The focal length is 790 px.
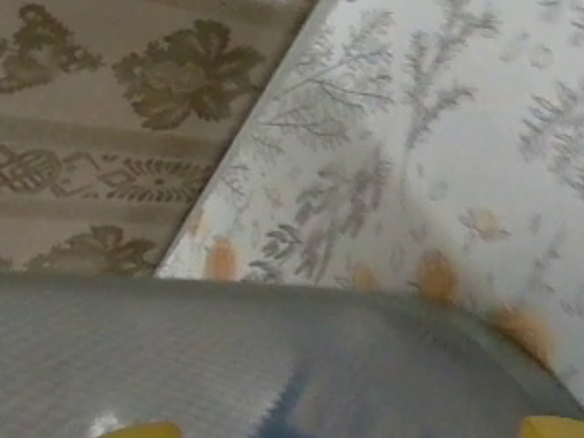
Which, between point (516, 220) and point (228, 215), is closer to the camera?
point (516, 220)

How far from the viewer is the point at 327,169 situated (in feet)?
1.067

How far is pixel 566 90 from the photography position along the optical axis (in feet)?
0.761

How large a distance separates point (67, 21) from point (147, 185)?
118mm

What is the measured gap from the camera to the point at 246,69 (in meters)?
0.382

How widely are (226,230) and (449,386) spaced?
0.200 meters

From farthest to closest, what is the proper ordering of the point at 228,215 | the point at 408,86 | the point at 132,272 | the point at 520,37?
1. the point at 132,272
2. the point at 228,215
3. the point at 408,86
4. the point at 520,37

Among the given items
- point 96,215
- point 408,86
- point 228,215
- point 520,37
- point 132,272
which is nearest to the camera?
point 520,37

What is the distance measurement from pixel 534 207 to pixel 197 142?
0.698ft

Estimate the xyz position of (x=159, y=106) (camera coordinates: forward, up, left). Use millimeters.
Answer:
(382, 54, 63)

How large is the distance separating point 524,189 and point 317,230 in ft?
0.348

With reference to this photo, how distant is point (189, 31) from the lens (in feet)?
1.152

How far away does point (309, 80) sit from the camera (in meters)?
0.337

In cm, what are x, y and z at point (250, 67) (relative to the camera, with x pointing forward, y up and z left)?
(38.2, 7.3, 2.0)

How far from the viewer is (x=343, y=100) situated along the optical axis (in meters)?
0.318

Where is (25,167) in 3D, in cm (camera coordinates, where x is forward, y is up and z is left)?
(38.3, 2.5, 12.6)

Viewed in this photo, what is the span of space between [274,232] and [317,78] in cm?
7.1

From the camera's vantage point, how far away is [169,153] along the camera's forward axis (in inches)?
16.17

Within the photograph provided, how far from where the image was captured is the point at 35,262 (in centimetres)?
44.1

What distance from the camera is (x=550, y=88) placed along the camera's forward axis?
0.237 m

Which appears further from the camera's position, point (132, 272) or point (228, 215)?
point (132, 272)

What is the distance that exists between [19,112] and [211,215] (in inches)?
4.04
